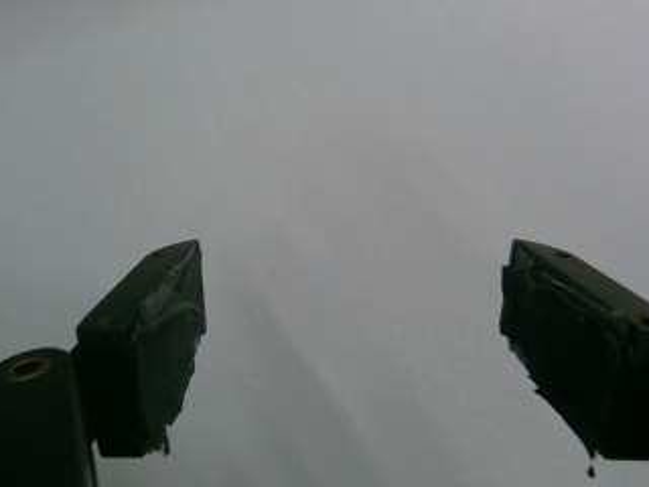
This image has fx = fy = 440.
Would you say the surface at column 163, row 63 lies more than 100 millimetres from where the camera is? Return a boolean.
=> true
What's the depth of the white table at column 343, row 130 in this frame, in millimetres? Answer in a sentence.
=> From where the picture was taken, the white table at column 343, row 130 is about 244 millimetres away.
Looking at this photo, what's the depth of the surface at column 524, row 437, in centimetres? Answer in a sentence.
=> The surface at column 524, row 437 sits 18.0 centimetres from the camera.
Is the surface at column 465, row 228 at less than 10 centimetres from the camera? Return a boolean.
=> false
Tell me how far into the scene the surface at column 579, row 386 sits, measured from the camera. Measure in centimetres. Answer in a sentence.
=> The surface at column 579, row 386 sits 7.5 centimetres from the camera.
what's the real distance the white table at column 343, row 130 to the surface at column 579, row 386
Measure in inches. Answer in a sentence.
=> The segment joining the white table at column 343, row 130 and the surface at column 579, row 386 has a length of 7.6 inches.
